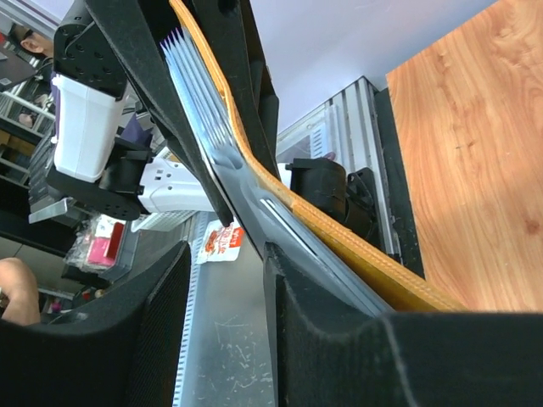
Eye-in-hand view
[request] closest to cam between point (525,321) and point (308,152)?
[reply] Closer: point (525,321)
[request] closest to cam between point (528,53) and point (110,231)?
[reply] Closer: point (528,53)
[request] closest to cam between point (308,55) and point (23,245)?
[reply] Closer: point (308,55)
[request] Estimate the distance from the camera to point (66,192).
[reply] It's about 42.5 centimeters away.
[request] How far is point (66,192) located from point (308,55)?
[reply] Roughly 45.9 centimeters in a straight line.
[request] Estimate the true distance between point (110,231) and point (528,53).
[reply] Somewhere around 357.2 centimeters.
